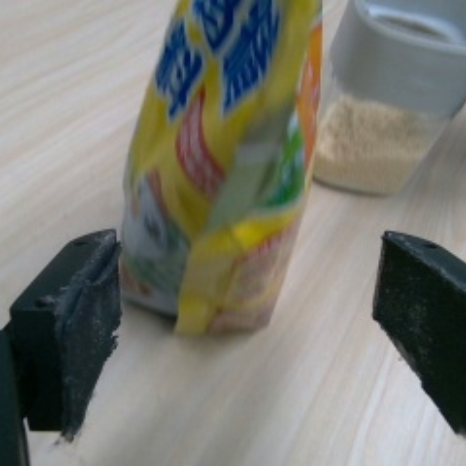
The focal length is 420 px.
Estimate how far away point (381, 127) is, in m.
0.234
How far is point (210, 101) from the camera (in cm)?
11.8
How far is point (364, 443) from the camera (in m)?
0.180
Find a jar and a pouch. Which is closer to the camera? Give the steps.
Jar: at (402, 88), depth ≈ 21.0 cm
Pouch: at (228, 154), depth ≈ 12.2 cm
Depths: 12.2 < 21.0
Closer: pouch
